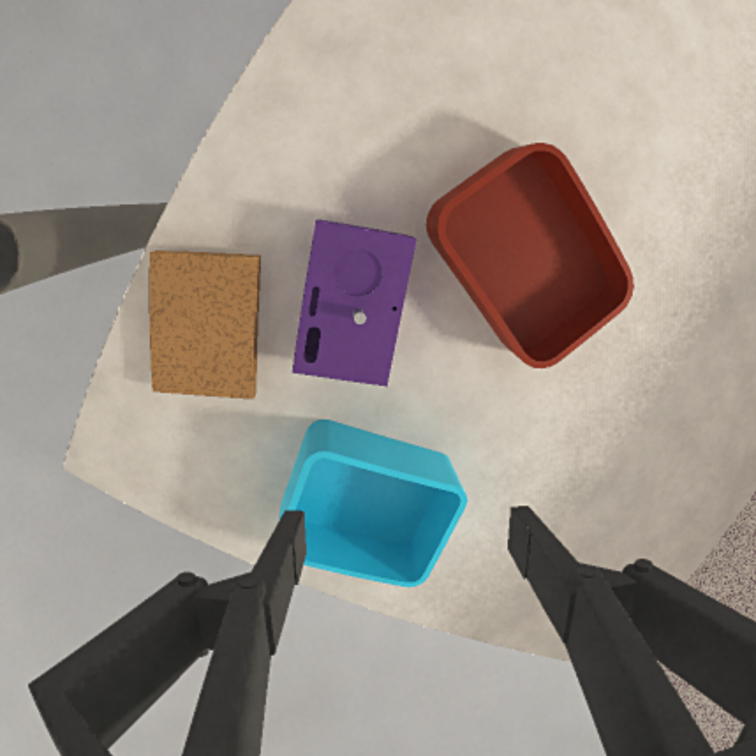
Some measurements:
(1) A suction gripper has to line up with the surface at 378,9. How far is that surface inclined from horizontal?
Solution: 0°
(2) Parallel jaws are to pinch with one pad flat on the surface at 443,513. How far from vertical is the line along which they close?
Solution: 89°
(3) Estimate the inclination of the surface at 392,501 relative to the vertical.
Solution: 90°
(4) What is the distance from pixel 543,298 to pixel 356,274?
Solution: 0.21 m
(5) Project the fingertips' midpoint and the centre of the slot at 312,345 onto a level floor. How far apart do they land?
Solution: 0.05 m
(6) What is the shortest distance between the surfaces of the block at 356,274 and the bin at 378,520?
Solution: 0.06 m
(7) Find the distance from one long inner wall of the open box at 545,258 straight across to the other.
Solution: 0.14 m
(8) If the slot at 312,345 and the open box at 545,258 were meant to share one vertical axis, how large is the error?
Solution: 0.24 m
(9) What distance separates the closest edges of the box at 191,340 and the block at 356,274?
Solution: 0.04 m
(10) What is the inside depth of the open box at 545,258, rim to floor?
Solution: 0.05 m
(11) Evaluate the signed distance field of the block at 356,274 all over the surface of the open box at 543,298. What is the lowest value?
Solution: 0.02 m
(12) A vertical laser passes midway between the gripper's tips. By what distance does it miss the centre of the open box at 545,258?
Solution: 0.19 m
